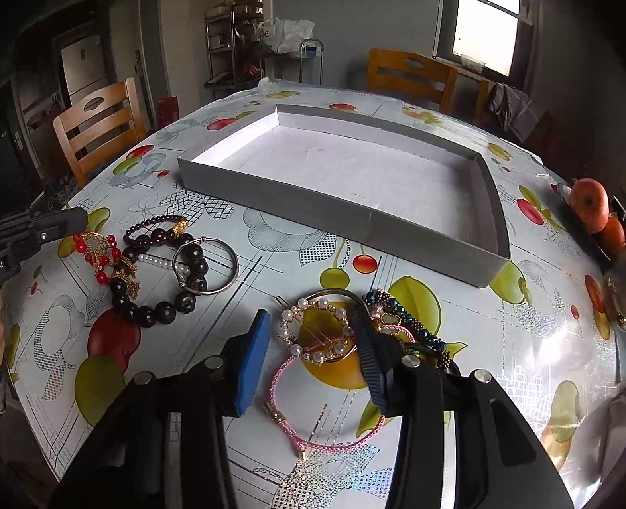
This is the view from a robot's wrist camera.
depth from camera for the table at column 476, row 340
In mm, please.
131 millimetres.
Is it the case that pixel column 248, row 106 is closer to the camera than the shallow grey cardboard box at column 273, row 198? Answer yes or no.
No.
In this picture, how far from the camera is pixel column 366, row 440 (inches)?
3.8 inches.
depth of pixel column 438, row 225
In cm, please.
19.9 centimetres.
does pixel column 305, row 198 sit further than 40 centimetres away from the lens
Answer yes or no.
No.
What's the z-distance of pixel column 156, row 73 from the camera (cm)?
147.8 centimetres.
